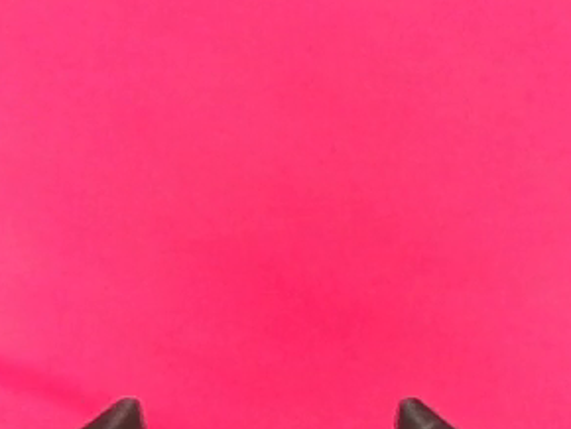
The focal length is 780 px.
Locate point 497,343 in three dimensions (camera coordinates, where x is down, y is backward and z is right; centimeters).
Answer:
(3.8, -22.5, 6.2)

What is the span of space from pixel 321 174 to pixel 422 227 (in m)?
0.03

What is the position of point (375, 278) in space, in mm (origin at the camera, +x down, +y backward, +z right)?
(19, -228, 26)

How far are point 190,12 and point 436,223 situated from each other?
0.309 ft

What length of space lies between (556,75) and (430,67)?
0.04 m

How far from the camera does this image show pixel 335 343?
0.23m

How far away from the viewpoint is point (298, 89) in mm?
231

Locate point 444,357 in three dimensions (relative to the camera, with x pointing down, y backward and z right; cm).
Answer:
(4.2, -22.6, 4.7)

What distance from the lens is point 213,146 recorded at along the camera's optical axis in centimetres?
23.2

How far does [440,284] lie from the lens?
226 mm

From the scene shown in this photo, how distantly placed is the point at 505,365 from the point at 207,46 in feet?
0.42

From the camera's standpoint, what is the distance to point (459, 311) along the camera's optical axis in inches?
8.89

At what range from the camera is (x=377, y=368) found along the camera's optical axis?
0.746ft

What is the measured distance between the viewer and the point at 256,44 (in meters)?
0.23

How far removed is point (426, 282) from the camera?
0.744 ft

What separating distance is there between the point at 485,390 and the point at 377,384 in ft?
0.10

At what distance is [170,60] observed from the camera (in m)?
0.23

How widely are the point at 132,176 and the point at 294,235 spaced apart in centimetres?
5.1
